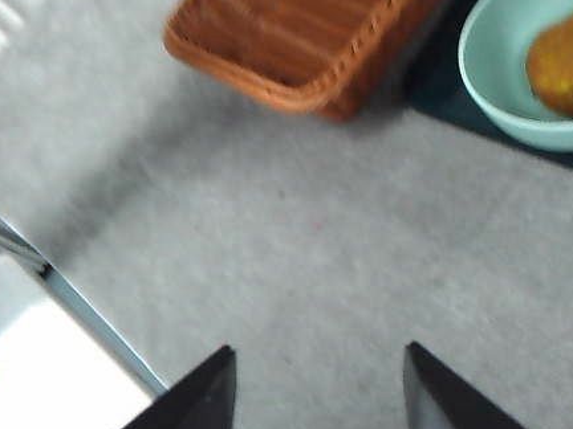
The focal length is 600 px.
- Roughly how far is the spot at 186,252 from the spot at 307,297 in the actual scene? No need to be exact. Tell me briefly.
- About 11 cm apart.
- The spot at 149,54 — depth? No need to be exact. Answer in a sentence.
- The depth is 59 cm.
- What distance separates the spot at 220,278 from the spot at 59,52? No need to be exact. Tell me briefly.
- approx 39 cm
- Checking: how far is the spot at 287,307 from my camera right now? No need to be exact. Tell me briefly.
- Close to 39 cm.
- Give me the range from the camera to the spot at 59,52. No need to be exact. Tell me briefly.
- Close to 68 cm.
